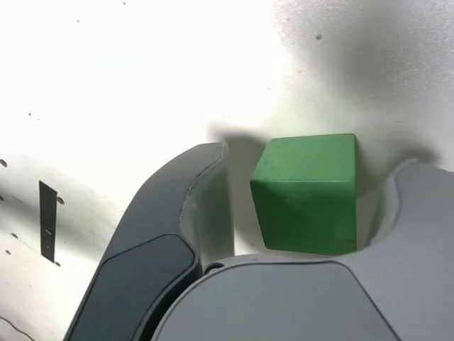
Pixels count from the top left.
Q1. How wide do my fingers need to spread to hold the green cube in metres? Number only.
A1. 0.040

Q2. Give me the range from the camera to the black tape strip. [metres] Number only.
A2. 0.261

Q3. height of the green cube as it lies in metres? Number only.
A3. 0.038

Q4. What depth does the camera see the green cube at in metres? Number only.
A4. 0.109

